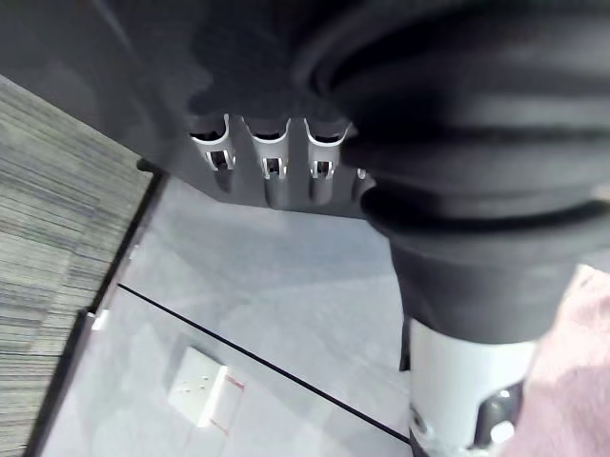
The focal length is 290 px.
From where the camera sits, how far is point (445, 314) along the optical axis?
0.256 ft

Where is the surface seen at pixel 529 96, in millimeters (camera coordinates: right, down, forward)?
(33, -22, 44)

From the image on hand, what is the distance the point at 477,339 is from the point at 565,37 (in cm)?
7.0

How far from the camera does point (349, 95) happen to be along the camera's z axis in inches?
2.37

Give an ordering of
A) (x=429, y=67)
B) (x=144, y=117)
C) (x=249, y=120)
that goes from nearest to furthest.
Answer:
(x=429, y=67), (x=249, y=120), (x=144, y=117)

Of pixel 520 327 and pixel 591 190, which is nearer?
pixel 591 190

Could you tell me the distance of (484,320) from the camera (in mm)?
75

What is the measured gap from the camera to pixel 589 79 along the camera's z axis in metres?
0.040

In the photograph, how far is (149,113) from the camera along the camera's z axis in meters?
0.198

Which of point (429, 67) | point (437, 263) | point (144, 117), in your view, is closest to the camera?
point (429, 67)

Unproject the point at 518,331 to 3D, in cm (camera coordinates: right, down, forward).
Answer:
(5.5, 2.5, 7.7)

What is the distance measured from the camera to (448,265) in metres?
0.067

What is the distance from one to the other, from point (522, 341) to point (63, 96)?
20.6 centimetres

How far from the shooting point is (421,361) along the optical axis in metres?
0.088

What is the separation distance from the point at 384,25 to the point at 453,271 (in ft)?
0.172

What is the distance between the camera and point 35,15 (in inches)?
3.22

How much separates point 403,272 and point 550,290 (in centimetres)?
3.5

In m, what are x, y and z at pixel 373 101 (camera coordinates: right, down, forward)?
(0.012, -0.027, 0.057)

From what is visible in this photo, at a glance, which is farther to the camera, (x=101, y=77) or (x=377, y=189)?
(x=101, y=77)

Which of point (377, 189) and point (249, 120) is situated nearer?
point (377, 189)

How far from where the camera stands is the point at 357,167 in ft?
0.225

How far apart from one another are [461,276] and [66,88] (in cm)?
17.3
